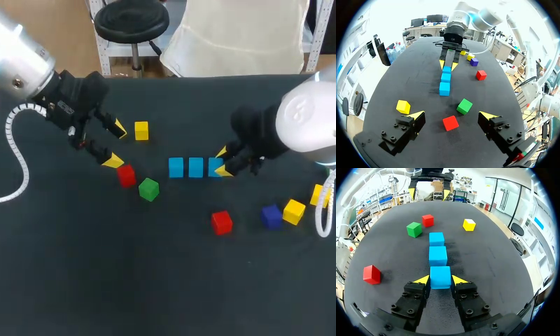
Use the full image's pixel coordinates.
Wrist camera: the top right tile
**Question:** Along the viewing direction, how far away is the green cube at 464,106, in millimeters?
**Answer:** 184 millimeters

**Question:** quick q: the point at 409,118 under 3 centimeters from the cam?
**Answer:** No

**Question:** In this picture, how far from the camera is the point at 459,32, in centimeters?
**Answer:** 18.9 centimeters

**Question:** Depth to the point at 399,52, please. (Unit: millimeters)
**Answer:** 1353 millimeters

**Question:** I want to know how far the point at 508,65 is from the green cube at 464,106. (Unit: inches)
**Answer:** 87.9 inches

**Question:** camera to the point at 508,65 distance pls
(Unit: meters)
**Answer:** 1.595 meters

